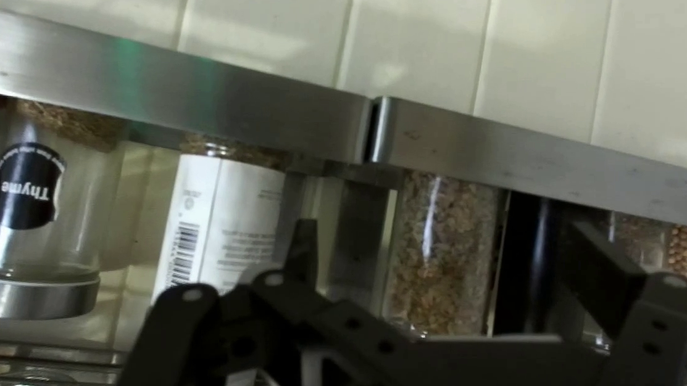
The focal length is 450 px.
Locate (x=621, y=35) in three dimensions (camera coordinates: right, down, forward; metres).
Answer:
(0.179, -0.101, 0.286)

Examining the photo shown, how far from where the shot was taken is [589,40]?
0.921 ft

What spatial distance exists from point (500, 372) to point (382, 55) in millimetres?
198

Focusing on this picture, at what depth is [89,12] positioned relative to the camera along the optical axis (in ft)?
0.72

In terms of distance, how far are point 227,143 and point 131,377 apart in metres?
0.09

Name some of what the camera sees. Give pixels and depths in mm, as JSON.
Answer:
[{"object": "Thyme jar", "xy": [41, 211], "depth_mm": 166}, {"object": "white-labelled jar", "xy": [220, 222], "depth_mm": 159}, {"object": "black bottle", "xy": [531, 261], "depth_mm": 210}]

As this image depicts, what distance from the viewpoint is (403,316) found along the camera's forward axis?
17.5 centimetres

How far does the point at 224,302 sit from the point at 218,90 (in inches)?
2.78

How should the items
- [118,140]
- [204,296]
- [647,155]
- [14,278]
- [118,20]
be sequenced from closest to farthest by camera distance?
[204,296] < [14,278] < [118,140] < [118,20] < [647,155]

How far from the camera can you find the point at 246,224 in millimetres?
162

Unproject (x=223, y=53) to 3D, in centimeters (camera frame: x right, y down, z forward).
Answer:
(-6.1, -7.2, 23.2)

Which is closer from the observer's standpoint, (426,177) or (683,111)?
(426,177)

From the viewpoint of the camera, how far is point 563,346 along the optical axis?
0.308ft

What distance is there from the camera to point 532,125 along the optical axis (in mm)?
271

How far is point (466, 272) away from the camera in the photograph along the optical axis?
0.562ft

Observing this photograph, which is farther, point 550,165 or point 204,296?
point 550,165

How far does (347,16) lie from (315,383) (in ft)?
0.66

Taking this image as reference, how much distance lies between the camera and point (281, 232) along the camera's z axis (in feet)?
0.78
